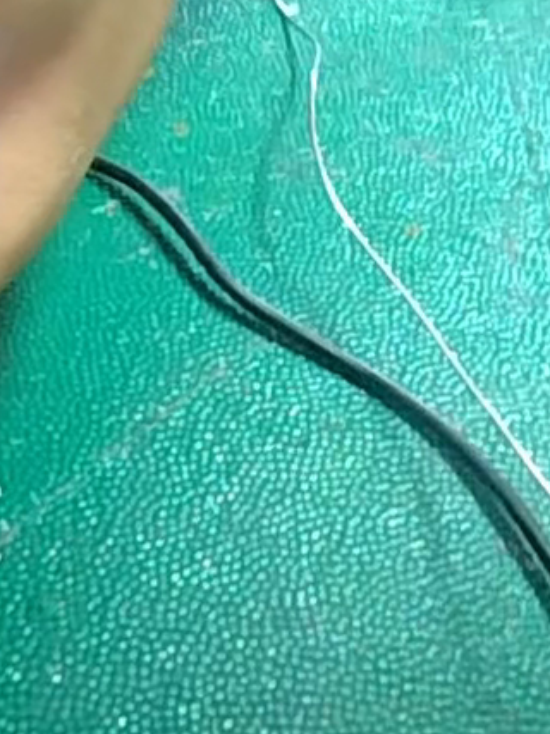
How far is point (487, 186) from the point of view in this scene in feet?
0.728

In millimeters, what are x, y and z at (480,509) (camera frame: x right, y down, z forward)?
(32, 22, 184)

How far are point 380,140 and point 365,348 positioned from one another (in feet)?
0.165

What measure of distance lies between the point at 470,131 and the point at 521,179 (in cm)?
1.5

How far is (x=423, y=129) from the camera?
22.9 centimetres

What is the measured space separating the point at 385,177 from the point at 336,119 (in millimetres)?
17

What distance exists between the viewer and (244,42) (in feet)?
0.780

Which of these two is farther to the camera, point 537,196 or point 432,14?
point 432,14

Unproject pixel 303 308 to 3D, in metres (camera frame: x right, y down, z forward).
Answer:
(0.005, -0.010, 0.202)

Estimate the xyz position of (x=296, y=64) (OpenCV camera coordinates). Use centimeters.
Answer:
(0.5, -6.4, 23.7)

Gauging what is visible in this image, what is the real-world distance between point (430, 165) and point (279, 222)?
3.4 cm

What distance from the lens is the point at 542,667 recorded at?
172 millimetres

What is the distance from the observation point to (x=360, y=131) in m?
0.227

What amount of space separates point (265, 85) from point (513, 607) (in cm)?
11.5

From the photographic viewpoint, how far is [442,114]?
0.761ft

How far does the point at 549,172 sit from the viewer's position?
0.224 m

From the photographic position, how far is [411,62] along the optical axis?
0.788 feet

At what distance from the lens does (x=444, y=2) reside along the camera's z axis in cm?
25.2
